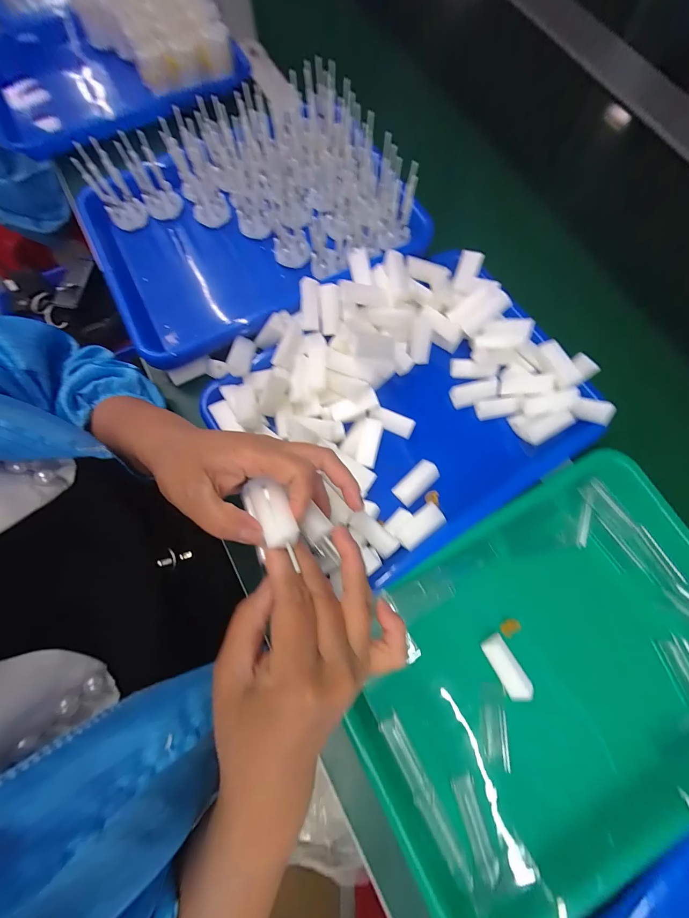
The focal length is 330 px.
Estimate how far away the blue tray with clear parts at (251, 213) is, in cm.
35.9
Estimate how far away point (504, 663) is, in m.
0.269
